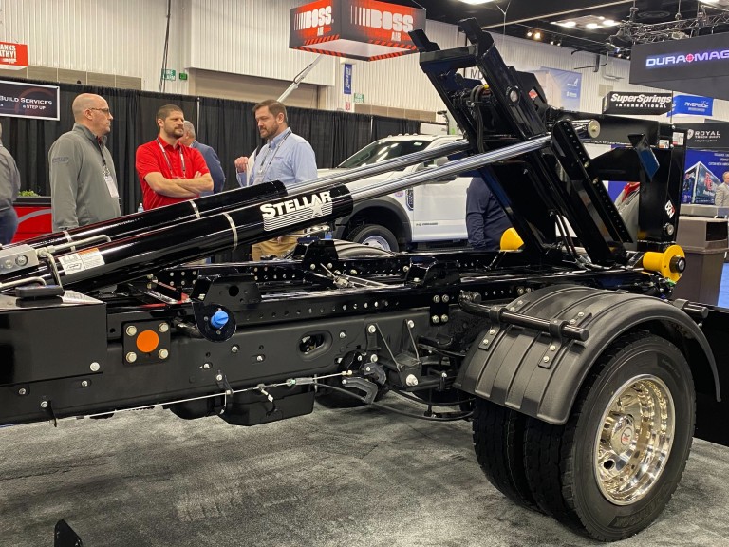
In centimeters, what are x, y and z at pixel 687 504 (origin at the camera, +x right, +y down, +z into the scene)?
(154, 110, 363)

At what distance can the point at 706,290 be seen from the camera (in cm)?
834

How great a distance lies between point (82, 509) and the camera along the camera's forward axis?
3424 millimetres

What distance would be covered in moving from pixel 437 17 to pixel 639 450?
2047 centimetres

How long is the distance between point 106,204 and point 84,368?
10.4 feet

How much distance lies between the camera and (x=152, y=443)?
14.1 feet

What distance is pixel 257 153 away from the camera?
704 centimetres

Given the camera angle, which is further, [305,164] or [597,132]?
[305,164]

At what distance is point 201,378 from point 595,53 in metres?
28.5

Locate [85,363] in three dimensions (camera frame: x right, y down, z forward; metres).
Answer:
(-0.87, 0.28, 2.41)

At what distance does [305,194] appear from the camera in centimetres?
308

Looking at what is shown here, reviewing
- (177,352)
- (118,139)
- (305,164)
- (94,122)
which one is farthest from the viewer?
(118,139)

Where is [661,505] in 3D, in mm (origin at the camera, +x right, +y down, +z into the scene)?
(1333, 1043, 3427)

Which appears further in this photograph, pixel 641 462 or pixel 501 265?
pixel 501 265

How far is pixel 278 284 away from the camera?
379cm

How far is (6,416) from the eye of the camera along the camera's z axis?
95.5 inches

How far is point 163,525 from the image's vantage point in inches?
129

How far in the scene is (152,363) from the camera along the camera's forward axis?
2.67m

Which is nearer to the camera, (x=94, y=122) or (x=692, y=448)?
(x=692, y=448)

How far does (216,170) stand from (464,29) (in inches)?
233

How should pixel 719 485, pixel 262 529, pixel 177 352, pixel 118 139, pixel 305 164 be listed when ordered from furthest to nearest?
pixel 118 139
pixel 305 164
pixel 719 485
pixel 262 529
pixel 177 352

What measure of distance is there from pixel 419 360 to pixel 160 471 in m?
1.52

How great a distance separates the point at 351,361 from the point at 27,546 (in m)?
1.48
